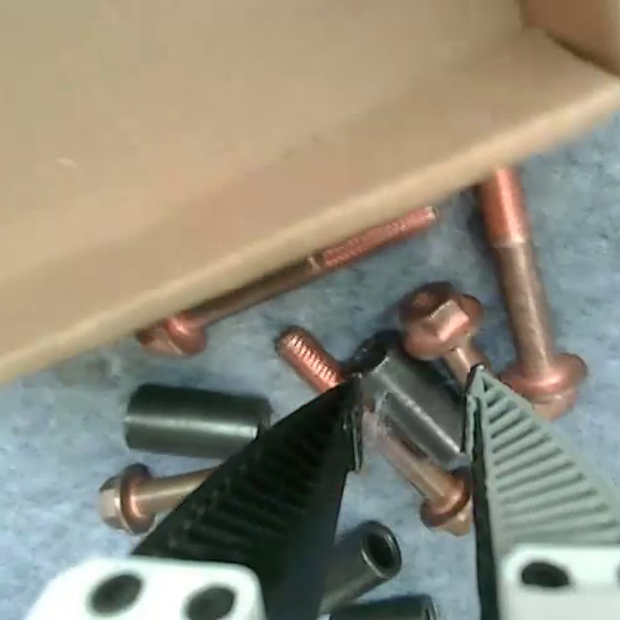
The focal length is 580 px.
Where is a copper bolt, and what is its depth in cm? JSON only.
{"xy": [178, 335], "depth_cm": 13.7}
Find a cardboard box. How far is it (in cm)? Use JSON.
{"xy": [176, 147], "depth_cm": 12.7}
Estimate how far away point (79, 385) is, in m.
0.164
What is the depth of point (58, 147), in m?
0.130
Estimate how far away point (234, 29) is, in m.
0.116
